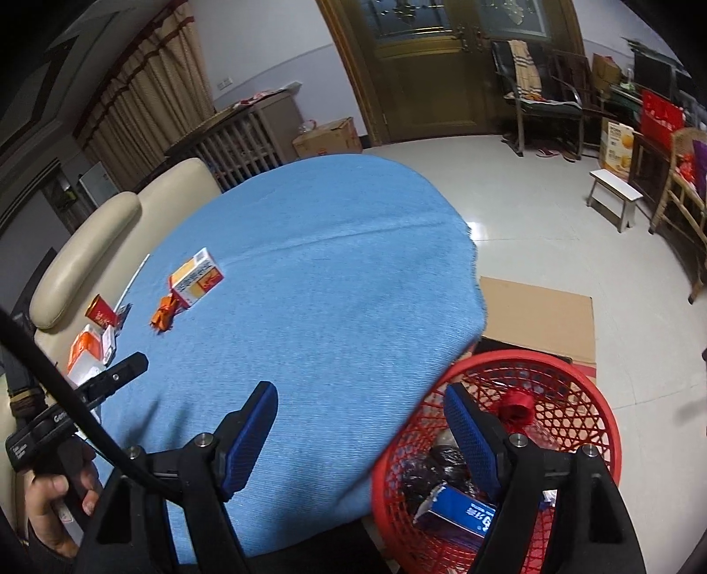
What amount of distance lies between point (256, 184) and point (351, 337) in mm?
609

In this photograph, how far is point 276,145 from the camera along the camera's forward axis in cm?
180.0

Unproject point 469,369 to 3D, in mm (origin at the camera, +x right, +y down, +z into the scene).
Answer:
(110, 58, 245)

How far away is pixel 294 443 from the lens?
0.654ft

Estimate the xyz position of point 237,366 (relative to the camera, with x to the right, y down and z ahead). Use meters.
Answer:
(-0.129, 0.061, 0.268)

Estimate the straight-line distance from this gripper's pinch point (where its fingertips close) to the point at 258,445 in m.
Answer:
0.059

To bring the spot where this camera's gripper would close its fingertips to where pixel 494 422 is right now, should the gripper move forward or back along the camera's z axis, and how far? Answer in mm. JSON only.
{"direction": "back", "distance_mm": 49}

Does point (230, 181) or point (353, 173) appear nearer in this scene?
point (353, 173)

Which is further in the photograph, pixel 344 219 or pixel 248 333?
pixel 344 219

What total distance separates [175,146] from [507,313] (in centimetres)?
268.9

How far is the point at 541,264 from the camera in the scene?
96.0 centimetres

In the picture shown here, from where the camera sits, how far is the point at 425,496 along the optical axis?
222 millimetres

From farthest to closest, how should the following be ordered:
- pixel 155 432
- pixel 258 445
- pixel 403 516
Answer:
1. pixel 155 432
2. pixel 403 516
3. pixel 258 445

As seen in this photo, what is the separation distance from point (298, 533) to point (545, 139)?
2874mm

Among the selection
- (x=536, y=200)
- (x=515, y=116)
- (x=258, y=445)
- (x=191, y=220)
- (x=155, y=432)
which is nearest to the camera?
(x=258, y=445)

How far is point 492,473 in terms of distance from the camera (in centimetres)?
6.2

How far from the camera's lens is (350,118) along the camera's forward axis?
6.697 feet

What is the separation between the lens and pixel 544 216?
1119 millimetres

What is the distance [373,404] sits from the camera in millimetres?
203

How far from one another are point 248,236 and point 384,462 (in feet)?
1.368

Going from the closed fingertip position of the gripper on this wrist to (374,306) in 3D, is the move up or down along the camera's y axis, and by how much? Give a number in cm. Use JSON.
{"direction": "up", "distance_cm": 4.0}

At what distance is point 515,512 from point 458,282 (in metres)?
0.232

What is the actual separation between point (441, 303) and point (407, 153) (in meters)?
2.230

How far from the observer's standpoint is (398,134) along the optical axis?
2194 mm

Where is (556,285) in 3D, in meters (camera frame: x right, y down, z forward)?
(0.805, -0.098, 0.880)

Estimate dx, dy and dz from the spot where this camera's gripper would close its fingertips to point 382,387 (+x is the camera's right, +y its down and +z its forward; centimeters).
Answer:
(1.9, 2.5, 8.0)

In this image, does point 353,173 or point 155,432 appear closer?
point 155,432
